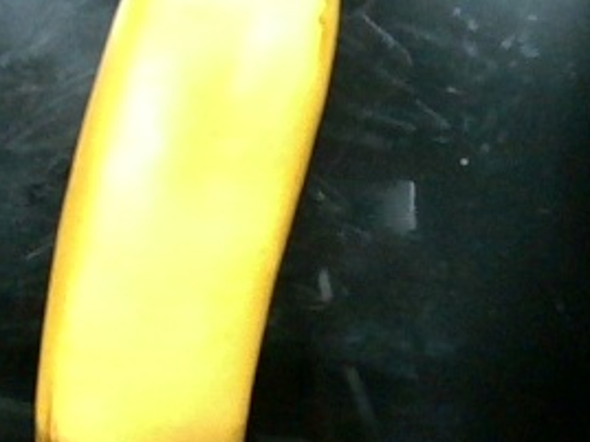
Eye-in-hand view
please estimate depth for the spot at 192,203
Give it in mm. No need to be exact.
It's roughly 117 mm from the lens.
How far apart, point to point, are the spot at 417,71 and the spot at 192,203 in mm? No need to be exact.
Approximately 57 mm.
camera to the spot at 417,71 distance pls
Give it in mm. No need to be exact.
Approximately 154 mm.
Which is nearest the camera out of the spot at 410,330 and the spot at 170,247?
Going with the spot at 170,247.
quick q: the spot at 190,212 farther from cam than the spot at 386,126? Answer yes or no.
no
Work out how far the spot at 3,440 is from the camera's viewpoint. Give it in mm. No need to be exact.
That's 171 mm.
